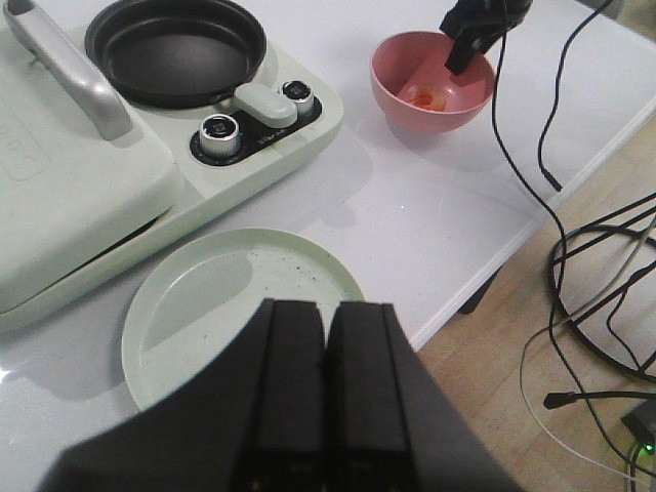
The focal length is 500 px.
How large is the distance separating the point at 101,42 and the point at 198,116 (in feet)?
0.420

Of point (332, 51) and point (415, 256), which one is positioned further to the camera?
point (332, 51)

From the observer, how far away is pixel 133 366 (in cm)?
35.9

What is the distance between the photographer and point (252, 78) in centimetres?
47.8

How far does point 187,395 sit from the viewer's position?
0.077 metres

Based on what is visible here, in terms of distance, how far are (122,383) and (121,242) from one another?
103mm

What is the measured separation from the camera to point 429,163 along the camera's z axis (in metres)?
0.537

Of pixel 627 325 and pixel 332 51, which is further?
pixel 627 325

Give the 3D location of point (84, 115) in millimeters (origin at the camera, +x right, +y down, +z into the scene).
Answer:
(-176, -78, 365)

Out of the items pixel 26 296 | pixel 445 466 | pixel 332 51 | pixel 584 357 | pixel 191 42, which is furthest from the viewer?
pixel 584 357

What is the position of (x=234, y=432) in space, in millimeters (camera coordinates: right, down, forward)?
(-13, 28, 69)

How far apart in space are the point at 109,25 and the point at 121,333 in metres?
0.302

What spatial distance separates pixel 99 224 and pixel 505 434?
3.575 feet

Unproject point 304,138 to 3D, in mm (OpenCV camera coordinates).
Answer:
(-22, -76, 453)

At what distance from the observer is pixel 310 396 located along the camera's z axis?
8.1cm

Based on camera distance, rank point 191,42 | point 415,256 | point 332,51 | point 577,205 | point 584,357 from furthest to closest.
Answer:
1. point 577,205
2. point 584,357
3. point 332,51
4. point 191,42
5. point 415,256

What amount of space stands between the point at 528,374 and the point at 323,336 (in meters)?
1.278

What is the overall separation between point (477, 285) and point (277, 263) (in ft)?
0.592

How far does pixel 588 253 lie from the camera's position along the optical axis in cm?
147.3

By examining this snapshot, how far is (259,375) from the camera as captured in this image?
84 millimetres

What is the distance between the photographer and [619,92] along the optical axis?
25.52 inches

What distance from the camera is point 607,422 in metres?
1.184

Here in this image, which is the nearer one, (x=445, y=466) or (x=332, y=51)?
(x=445, y=466)
